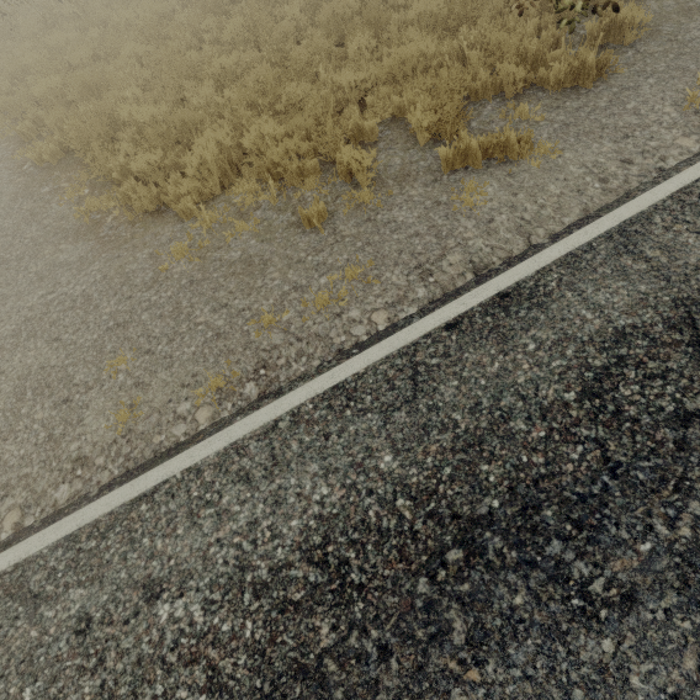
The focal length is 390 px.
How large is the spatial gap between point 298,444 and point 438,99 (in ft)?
16.4

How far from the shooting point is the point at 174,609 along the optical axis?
285 cm

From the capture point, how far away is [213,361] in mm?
4158

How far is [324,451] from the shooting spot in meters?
3.24

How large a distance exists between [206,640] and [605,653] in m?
2.44

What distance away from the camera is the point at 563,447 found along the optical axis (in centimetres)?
287

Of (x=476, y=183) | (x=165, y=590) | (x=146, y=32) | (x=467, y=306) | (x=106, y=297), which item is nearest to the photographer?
(x=165, y=590)

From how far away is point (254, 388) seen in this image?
385 centimetres

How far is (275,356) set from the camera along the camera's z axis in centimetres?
402

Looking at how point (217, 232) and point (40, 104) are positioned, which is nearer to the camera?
point (217, 232)

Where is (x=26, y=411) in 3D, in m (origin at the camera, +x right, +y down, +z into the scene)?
(-3.59, 0.67, 4.31)

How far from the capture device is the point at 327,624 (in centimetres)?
261

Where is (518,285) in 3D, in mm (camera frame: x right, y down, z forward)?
(1571, -611, 3710)

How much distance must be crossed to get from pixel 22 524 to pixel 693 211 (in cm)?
685

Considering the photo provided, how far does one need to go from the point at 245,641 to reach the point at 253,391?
1.95 metres

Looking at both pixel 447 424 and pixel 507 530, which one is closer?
pixel 507 530

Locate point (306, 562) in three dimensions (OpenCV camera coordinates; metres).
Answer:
(-0.31, 1.50, 2.83)

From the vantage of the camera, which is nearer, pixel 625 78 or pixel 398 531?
pixel 398 531

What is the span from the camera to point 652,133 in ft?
15.0

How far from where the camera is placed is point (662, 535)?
2.50 metres

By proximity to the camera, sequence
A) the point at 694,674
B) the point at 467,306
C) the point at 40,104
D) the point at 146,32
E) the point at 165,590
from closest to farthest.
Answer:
the point at 694,674 < the point at 165,590 < the point at 467,306 < the point at 40,104 < the point at 146,32

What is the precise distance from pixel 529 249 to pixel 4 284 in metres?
7.38

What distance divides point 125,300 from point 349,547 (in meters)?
4.07
